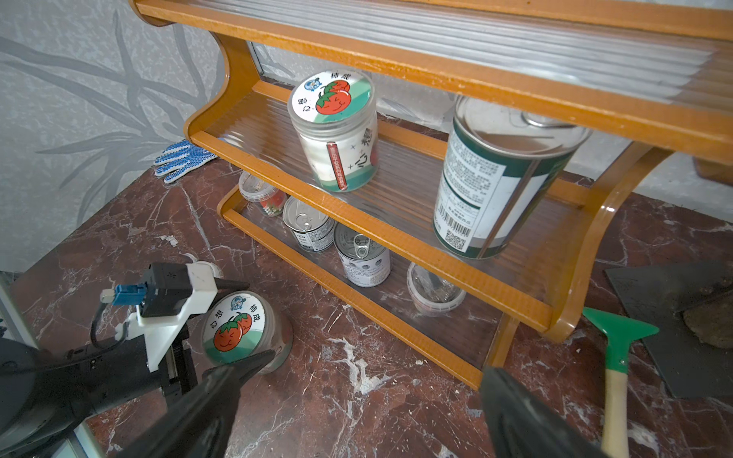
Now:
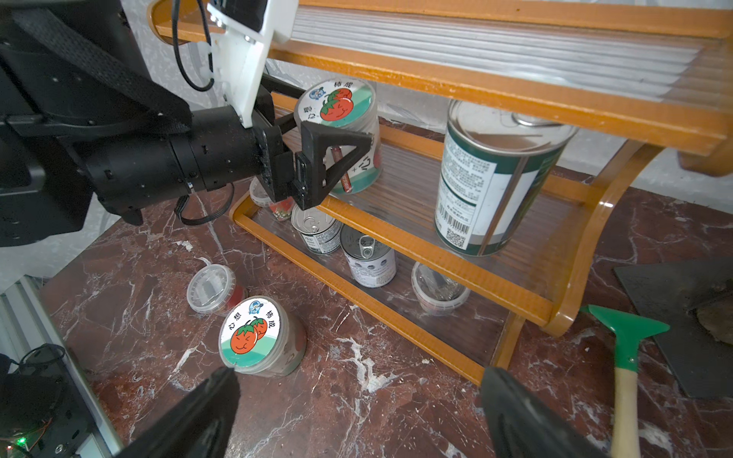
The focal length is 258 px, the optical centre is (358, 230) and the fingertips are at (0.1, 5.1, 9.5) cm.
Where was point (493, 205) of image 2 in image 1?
[498, 208]
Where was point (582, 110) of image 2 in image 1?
[602, 113]
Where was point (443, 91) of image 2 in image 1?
[452, 87]
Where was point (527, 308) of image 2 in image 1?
[527, 314]
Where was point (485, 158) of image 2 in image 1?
[494, 160]
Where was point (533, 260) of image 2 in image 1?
[528, 261]
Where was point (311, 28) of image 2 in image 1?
[305, 13]
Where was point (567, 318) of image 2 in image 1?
[569, 325]
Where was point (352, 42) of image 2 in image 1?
[349, 30]
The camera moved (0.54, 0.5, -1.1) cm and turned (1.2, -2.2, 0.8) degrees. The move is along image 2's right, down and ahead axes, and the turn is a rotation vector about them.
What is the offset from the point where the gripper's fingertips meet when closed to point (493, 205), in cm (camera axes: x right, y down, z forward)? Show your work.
In image 1: (498, 208)
Lens distortion: small
With the camera's turn undone = (498, 208) rotated by (-1.2, 2.2, -0.8) degrees = (511, 211)
Disparity in x = 511 - 493 = 18 px
Pixels from centre = 511 - 358 = 153 px
Depth = (focal length * move right - pixels from centre * move ahead) / disparity = (258 * 0.54 - 153 * (-1.1)) / 18 = (139.32 - (-168.3)) / 18 = 307.62 / 18 = 17.1 cm
Right of the camera = (x - centre x) * depth / focal length = (493 - 358) * 17.1 / 258 = 8.9 cm
Down from the camera = (y - centre y) * depth / focal length = (205 - 230) * 17.1 / 258 = -1.7 cm
From the fingertips = (right, down, depth) - fingertips = (8.9, -1.7, 17.1) - (0.1, 5.1, 9.5) = (8.8, -6.8, 7.6) cm
Would the fingertips close on that exact spot? no
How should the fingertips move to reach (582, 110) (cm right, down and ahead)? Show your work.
In image 1: (602, 113)
Lens distortion: small
With the camera's turn undone = (602, 113) rotated by (-1.2, 2.2, -0.8) degrees = (617, 112)
Disparity in x = 617 - 582 = 35 px
Pixels from centre = 617 - 358 = 259 px
Depth = (focal length * move right - pixels from centre * move ahead) / disparity = (258 * 0.54 - 259 * (-1.1)) / 35 = (139.32 - (-284.9)) / 35 = 424.22 / 35 = 12.1 cm
Right of the camera: about 10.6 cm
Down from the camera: about -5.3 cm
From the fingertips = (right, down, depth) - fingertips = (10.6, -5.3, 12.1) - (0.1, 5.1, 9.5) = (10.5, -10.4, 2.6) cm
Would the fingertips close on that exact spot? no
